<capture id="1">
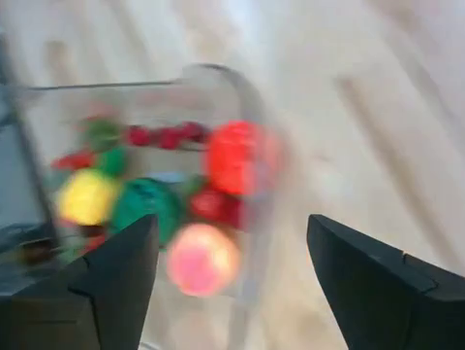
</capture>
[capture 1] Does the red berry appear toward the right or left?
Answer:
left
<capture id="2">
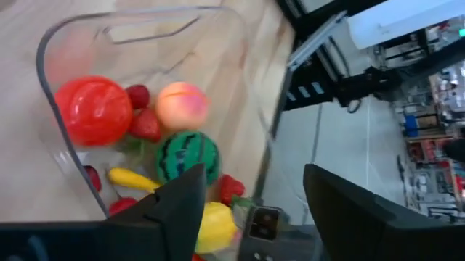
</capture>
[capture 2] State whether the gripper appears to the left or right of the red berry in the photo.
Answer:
right
